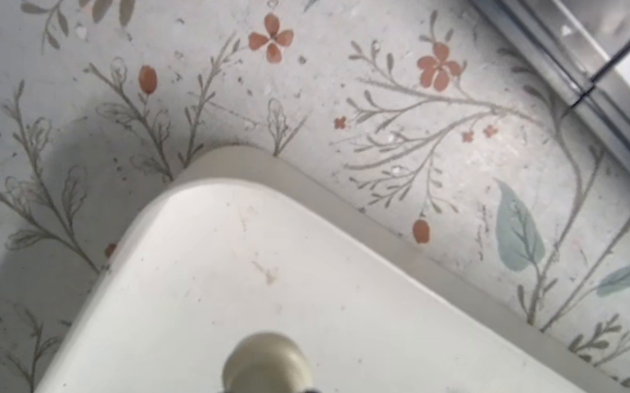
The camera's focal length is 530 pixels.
Question: What is the depth value of the spot at column 191, row 70, in cm? No need to be exact. Number only.
Answer: 15

Question: What's the z-distance of the spot at column 267, row 110 from the camera, in cm? No need to be exact. Number only.
Answer: 16

Question: From where this photo was taken, how far away is the spot at column 312, row 246, in cm? No need to be exact. Number only.
Answer: 18

Question: What's the camera's distance to the spot at column 36, row 168, in cm? No need to be exact. Number only.
Answer: 16

